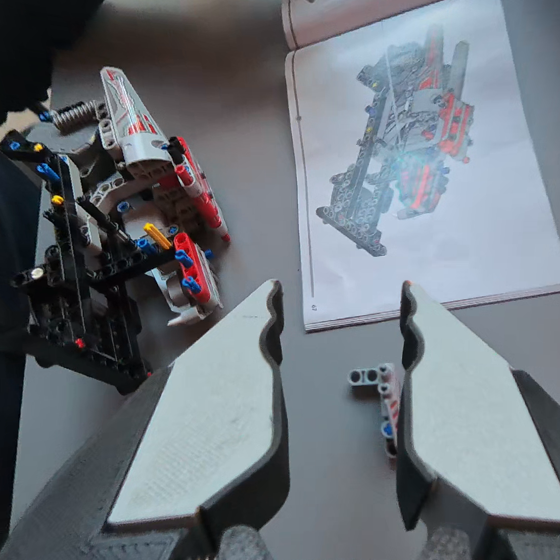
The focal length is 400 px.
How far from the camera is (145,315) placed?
9.96 inches

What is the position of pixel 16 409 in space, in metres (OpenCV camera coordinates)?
(-0.170, 0.090, 0.289)

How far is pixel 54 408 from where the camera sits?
0.255 m

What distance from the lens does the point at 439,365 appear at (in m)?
0.087

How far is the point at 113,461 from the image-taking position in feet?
0.242

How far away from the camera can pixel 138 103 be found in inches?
10.04

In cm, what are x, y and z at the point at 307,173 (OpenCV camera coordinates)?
(2.0, -6.0, 24.3)

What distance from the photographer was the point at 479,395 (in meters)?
0.078

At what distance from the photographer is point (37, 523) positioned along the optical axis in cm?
6.5

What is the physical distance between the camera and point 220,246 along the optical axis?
9.84 inches

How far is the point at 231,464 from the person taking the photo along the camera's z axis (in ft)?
0.229

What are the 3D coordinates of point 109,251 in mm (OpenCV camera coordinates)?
(-91, -13, 244)

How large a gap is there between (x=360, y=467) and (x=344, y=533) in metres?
0.028
